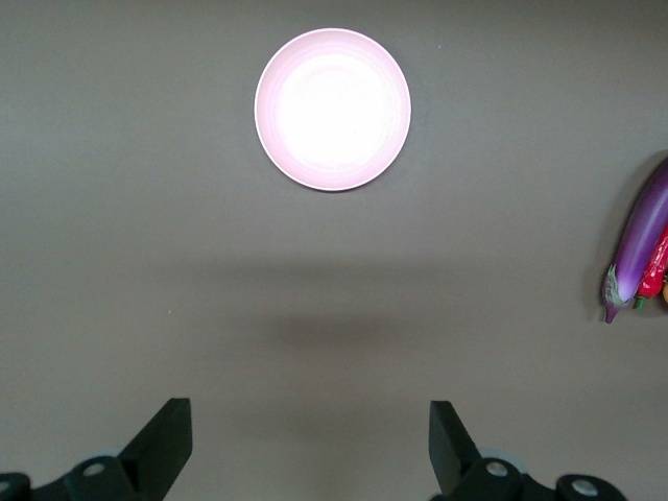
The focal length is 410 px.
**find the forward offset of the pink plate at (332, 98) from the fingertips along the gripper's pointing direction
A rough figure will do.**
Around 38cm.

